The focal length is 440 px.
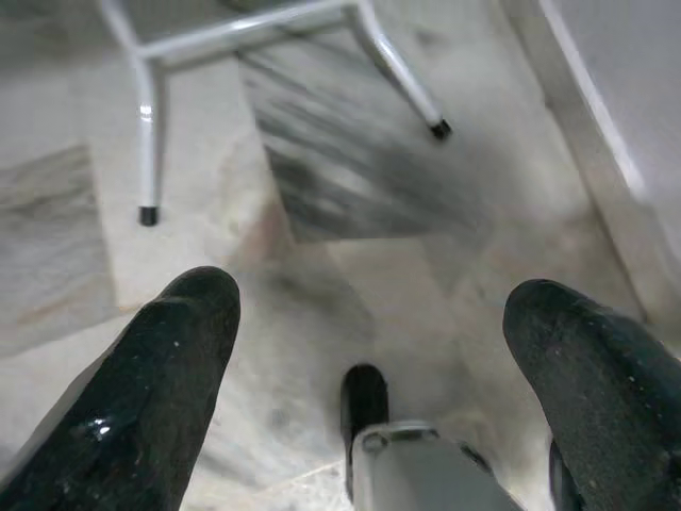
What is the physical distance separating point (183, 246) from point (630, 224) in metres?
0.70

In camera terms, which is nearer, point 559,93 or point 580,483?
point 580,483

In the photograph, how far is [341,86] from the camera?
73.6 centimetres

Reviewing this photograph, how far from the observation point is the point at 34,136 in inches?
30.14

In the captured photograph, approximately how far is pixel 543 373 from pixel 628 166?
2.259 ft

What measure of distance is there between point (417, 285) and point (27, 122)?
762 mm

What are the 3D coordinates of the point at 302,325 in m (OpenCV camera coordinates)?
(-0.068, 0.106, 0.658)

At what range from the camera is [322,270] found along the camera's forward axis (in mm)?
675

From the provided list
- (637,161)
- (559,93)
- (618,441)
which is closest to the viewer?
(618,441)

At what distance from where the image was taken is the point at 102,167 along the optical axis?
0.72m

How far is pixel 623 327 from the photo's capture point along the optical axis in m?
0.07

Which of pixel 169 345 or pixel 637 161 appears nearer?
pixel 169 345

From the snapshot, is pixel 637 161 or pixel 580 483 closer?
pixel 580 483

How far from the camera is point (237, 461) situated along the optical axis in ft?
2.04

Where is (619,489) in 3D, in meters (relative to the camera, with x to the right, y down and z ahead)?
(0.041, 0.035, 0.065)

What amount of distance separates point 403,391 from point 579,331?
0.60 m

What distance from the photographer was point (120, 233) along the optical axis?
684 mm

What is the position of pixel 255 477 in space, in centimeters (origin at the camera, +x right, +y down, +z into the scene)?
(-13.2, 32.0, 62.0)

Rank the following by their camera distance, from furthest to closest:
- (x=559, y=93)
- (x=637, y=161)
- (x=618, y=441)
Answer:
(x=559, y=93) > (x=637, y=161) > (x=618, y=441)

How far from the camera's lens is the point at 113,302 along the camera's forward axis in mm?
664

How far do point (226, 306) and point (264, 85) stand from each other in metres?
0.72

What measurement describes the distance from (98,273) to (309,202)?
349 mm

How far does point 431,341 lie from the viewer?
2.154 ft
